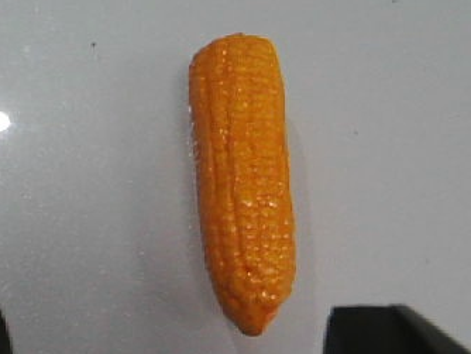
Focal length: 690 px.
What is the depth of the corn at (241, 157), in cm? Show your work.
Real span: about 13.3 cm
Edges: (231, 36), (256, 334)
Span in the image = sqrt((256 - 231)^2 + (334 - 36)^2) = 299 px
Distance = focal length * real span / span in the image = 690 * 13.3 / 299 = 30.7 cm
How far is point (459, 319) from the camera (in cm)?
30.0
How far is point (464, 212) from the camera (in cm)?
32.1
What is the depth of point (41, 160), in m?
0.340
